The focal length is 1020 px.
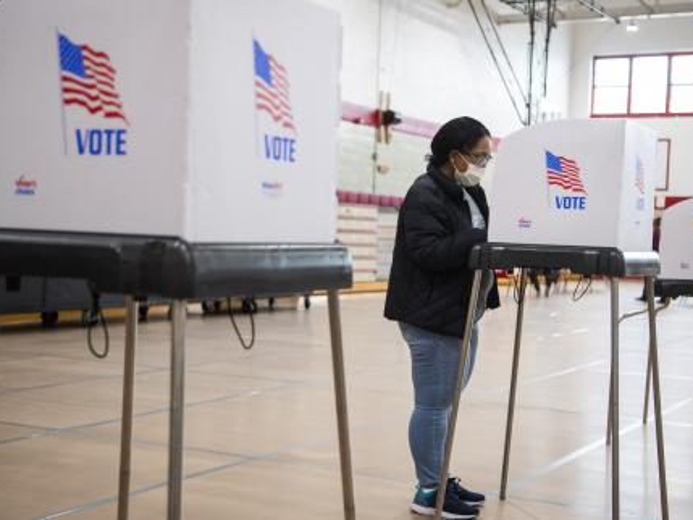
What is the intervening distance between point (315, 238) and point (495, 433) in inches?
132

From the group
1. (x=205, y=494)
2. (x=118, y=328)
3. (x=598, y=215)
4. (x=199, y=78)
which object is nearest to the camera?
(x=199, y=78)

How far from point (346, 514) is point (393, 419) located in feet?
10.4

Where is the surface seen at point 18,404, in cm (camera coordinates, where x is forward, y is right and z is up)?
(595, -192, -85)

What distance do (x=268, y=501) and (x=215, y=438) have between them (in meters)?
1.25

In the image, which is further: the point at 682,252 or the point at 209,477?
the point at 682,252

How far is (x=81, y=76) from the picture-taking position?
2146 millimetres

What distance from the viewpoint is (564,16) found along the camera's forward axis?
25.6 metres

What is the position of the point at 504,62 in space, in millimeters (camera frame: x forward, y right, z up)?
(24819, 3871, 4838)

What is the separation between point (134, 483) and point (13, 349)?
494cm

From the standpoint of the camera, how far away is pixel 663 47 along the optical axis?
26.7 meters

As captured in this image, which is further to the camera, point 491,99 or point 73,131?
point 491,99

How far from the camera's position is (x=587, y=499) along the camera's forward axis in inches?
164

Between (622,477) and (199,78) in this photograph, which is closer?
(199,78)

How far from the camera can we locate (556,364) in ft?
29.0

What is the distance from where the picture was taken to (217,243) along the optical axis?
207 cm

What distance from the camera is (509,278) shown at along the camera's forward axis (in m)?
23.1

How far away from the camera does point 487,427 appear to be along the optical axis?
18.7 ft

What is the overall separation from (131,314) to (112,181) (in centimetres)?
87

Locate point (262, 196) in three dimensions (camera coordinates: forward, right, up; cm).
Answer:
(222, -18, 14)

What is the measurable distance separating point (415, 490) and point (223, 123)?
2.45 m

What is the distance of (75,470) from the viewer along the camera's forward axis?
4323mm

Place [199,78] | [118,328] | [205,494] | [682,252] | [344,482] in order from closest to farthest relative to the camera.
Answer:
1. [199,78]
2. [344,482]
3. [205,494]
4. [682,252]
5. [118,328]
